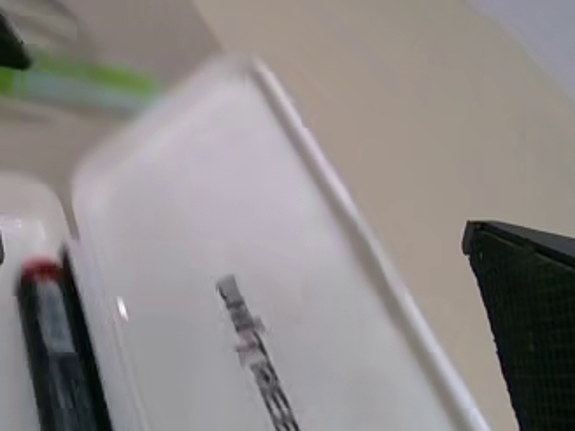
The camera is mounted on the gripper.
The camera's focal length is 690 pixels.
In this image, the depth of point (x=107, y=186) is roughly 24.5cm.
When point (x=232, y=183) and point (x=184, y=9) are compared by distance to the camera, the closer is point (x=232, y=183).
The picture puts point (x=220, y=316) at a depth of 20.6cm.
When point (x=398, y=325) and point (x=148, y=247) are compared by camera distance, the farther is point (x=148, y=247).
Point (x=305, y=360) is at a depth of 18.8cm.
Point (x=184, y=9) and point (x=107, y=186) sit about 26.8cm from each other.
